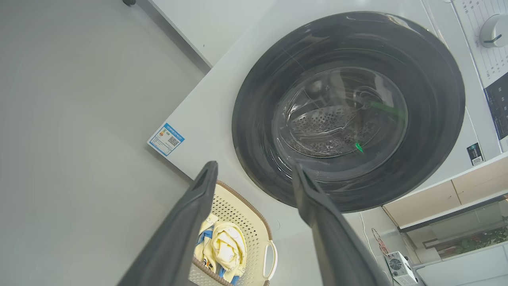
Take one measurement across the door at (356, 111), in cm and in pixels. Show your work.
Actual size ≈ 46.1 cm
Opposite edges: (236, 97), (461, 124)
Size in the image = √((461 - 236)² + (124 - 97)²) = 227 px
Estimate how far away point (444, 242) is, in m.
3.56
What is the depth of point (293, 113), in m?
0.48
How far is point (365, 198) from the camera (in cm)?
49.6
